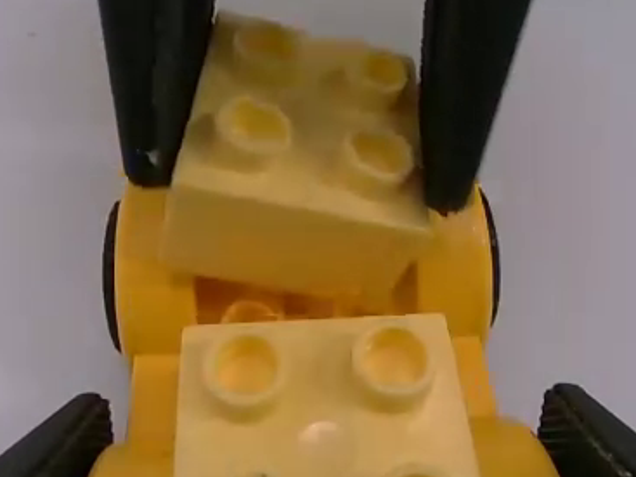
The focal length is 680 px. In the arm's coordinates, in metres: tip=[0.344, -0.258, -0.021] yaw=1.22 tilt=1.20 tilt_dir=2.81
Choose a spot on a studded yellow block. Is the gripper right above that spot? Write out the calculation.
Studded yellow block: pixel (318, 455)
Going straight down, the gripper lands at: (326, 429)
Offset right in the picture ≈ -0.001 m
Offset up in the picture ≈ -0.013 m
Picture right, in the arm's axes = (cos(yaw), sin(yaw)) = (cos(1.22), sin(1.22)) = (0.344, 0.939)
Picture up, in the arm's axes = (-sin(yaw), cos(yaw)) = (-0.939, 0.344)
Move = offset right × picture right + offset up × picture up = -0.001 × (0.344, 0.939) + (-0.013) × (-0.939, 0.344) = (0.012, -0.005) m
Goal = tip + move = (0.344, -0.258) + (0.012, -0.005) = (0.356, -0.263) m
Distance to move = √(0.012² + (-0.005)²) = 0.013 m
Lined up (within 0.02 m)? 0.013 < 0.02, so yes
